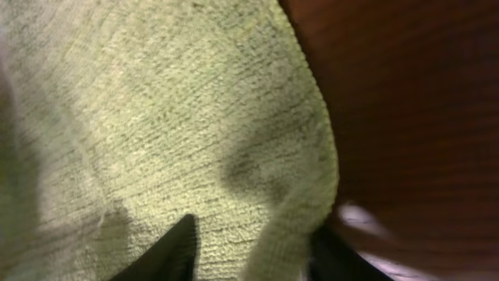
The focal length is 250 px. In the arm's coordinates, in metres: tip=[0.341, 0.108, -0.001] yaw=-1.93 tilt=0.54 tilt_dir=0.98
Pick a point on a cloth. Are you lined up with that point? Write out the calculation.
Cloth: pixel (165, 120)
Where the gripper would land: (252, 226)
Gap right in the picture ≈ -0.044 m
Gap up in the picture ≈ 0.036 m
Picture right, in the arm's axes = (cos(yaw), sin(yaw)) = (cos(-1.93), sin(-1.93)) = (-0.352, -0.936)
Picture up, in the arm's axes = (-sin(yaw), cos(yaw)) = (0.936, -0.352)
Move = gap right × picture right + gap up × picture up = -0.044 × (-0.352, -0.936) + 0.036 × (0.936, -0.352) = (0.049, 0.029) m
New position = tip + move = (0.341, 0.108) + (0.049, 0.029) = (0.390, 0.137) m
Distance to move = √(0.049² + 0.029²) = 0.057 m
Lined up (within 0.02 m)? 0.057 ≥ 0.02, so no
